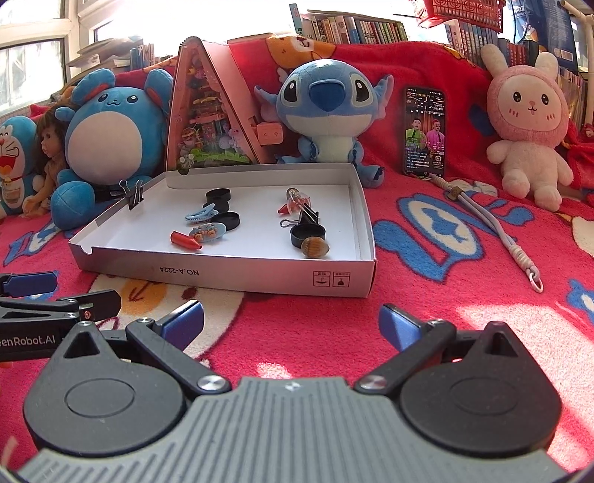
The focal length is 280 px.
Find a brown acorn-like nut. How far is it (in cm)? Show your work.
Position in the image: (314, 247)
Edges: (301, 247), (328, 247)
Span in the image = 328 - 301 = 27 px
Real span: about 2.3 cm
Depth = focal length * real span / span in the image = 280 * 2.3 / 27 = 23.9 cm
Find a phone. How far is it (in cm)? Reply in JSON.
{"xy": [423, 104], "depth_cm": 39.5}
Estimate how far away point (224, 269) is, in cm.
19.8
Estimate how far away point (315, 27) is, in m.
0.418
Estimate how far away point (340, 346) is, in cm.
16.5
